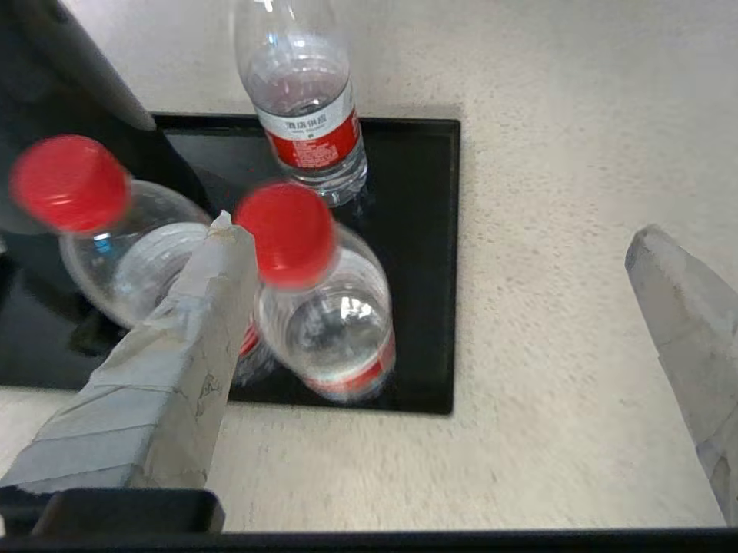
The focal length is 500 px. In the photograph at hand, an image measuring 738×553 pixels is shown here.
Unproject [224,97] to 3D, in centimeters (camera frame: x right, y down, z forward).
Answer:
(-12.9, -16.2, 45.5)

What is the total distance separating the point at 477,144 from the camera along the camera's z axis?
400 mm

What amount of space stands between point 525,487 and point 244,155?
336 mm

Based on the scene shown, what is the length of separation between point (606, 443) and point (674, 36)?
0.373m

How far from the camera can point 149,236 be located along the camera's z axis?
0.203 meters

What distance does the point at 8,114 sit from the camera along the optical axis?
254 mm

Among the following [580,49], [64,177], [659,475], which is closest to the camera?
[64,177]

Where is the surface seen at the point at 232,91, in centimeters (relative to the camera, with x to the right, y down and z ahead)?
(-12.3, -16.8, 45.6)

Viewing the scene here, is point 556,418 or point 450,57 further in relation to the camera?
point 450,57

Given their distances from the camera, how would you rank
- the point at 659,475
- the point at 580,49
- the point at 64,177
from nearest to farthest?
1. the point at 64,177
2. the point at 659,475
3. the point at 580,49

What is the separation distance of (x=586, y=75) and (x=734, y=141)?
0.131 m

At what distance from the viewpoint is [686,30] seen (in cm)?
43.1

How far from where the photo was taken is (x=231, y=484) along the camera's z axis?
32.6 centimetres

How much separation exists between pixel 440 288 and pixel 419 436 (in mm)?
106

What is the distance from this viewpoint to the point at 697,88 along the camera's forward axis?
1.319 ft

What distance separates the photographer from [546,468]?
30.2cm

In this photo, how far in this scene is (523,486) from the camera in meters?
0.301

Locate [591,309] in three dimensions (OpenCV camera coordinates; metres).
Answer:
(0.156, 0.023, 0.335)

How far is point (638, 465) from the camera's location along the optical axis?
29.6cm

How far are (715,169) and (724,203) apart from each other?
0.031 m

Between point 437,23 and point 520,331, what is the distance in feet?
0.957

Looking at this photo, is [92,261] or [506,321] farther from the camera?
[506,321]

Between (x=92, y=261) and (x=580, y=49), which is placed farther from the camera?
(x=580, y=49)
